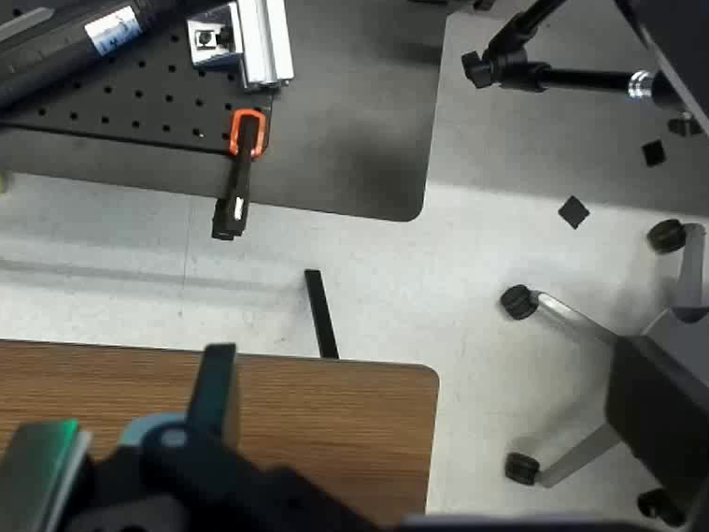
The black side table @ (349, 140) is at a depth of 63 cm.
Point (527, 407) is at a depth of 149 cm.
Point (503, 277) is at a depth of 145 cm.
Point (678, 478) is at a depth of 13 cm.
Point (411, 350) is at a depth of 141 cm.
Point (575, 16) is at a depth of 145 cm.
